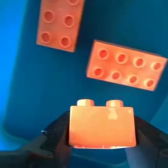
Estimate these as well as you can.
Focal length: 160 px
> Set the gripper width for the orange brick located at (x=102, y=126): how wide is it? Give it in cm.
approximately 2.1 centimetres
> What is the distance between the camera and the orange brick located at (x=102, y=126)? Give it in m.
approximately 0.081 metres
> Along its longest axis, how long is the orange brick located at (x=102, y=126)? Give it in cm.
approximately 3.3 centimetres
